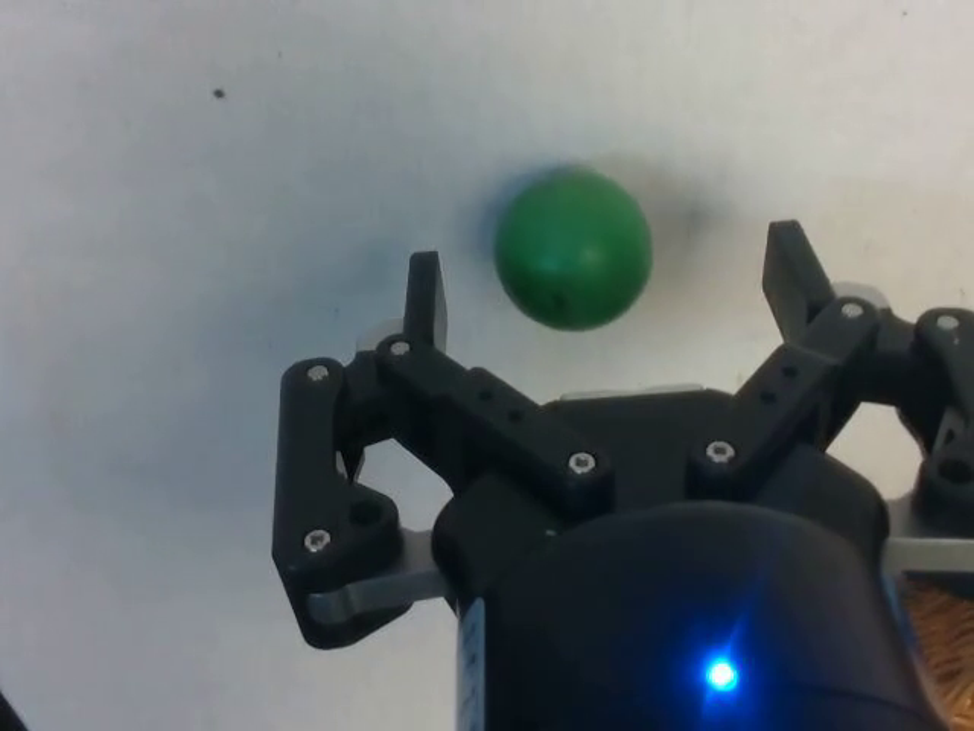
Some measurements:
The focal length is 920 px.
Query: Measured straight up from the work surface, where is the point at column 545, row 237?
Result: 3.3 cm.
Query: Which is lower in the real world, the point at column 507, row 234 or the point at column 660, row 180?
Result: The point at column 660, row 180.
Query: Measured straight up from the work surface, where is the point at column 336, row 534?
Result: 14.7 cm.
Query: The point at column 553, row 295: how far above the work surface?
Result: 3.9 cm.
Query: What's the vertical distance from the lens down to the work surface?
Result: 23.4 cm.
